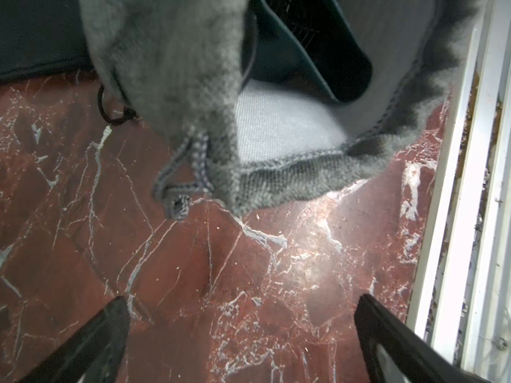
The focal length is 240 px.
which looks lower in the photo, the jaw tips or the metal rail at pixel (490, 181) the jaw tips
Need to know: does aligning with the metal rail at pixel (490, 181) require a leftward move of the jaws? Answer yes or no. no
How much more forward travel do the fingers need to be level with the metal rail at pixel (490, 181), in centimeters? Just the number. 14.3
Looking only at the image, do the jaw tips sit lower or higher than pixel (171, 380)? higher
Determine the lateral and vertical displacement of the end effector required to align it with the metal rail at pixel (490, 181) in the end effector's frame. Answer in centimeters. right: 24.8 / down: 2.6
